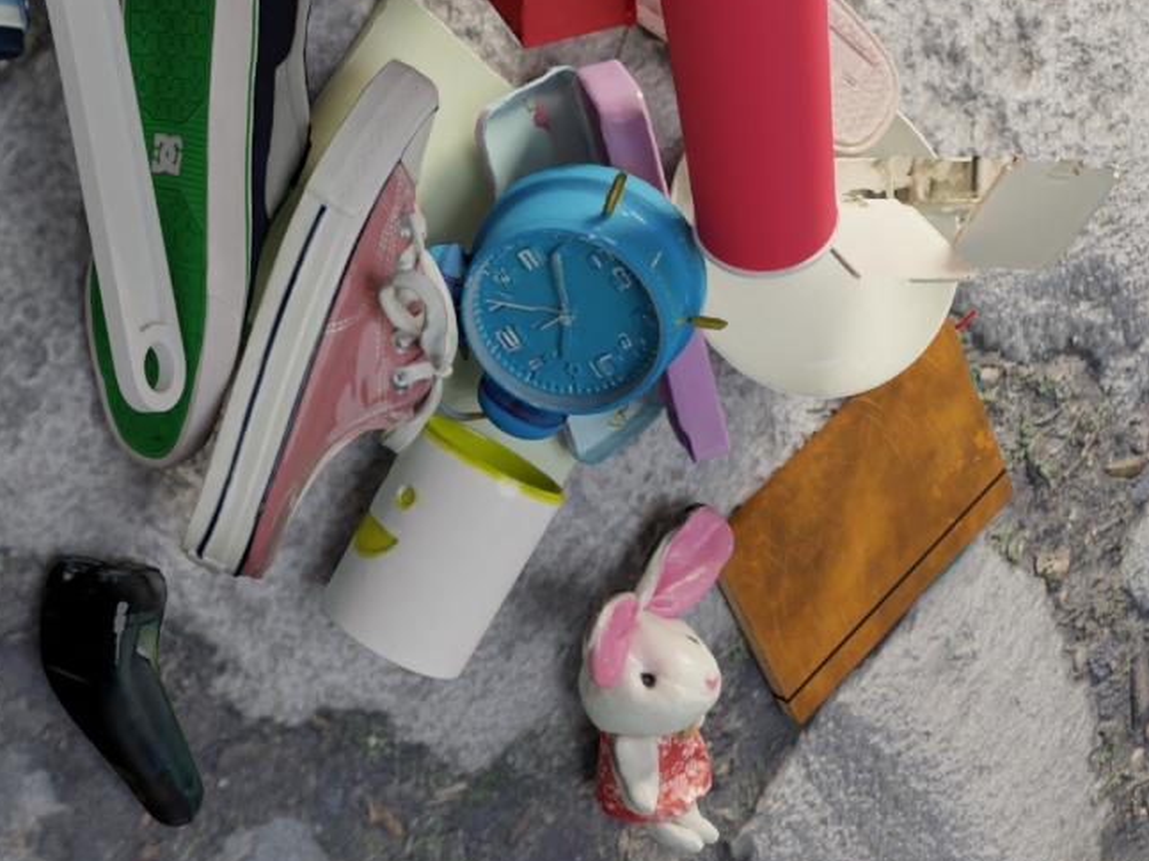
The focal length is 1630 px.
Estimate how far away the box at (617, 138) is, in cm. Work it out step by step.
Edge pixels: (594, 63), (694, 461)
Actual size parallel to the image plane ≈ 21.2 cm
Size in pixels = √((694 - 594)² + (461 - 63)²) = 410 px
Distance = focal length · actual size / size in pixels = 1630 · 21.2 / 410 = 84.3 cm
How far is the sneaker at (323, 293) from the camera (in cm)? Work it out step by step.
Edge pixels: (415, 67), (254, 578)
Actual size parallel to the image plane ≈ 23.6 cm
Size in pixels = √((415 - 254)² + (578 - 67)²) = 536 px
Distance = focal length · actual size / size in pixels = 1630 · 23.6 / 536 = 71.8 cm
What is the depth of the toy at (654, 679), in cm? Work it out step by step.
Edge pixels: (694, 506), (676, 849)
Actual size parallel to the image plane ≈ 19.6 cm
Size in pixels = √((694 - 676)² + (849 - 506)²) = 343 px
Distance = focal length · actual size / size in pixels = 1630 · 19.6 / 343 = 93.1 cm
